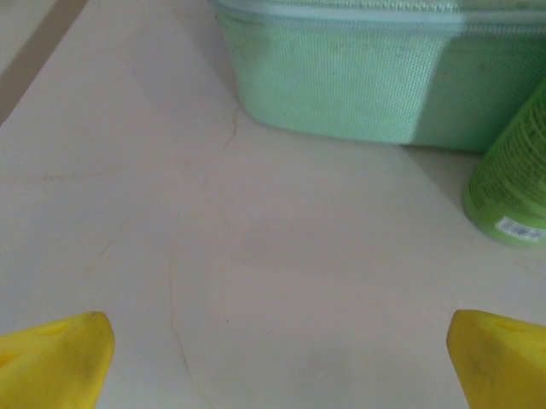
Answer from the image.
From the viewpoint of this photo, the point at (x=128, y=222) is 20 cm away.
Comparing the pale green pouch near (x=367, y=85) and the green bottle near (x=512, y=187), the more distant object is the pale green pouch.
In the comparison between the point at (x=465, y=181) and the point at (x=236, y=357), the closer to the camera is the point at (x=236, y=357).
Of the point at (x=16, y=188) and the point at (x=44, y=270), the camera is closer to the point at (x=44, y=270).
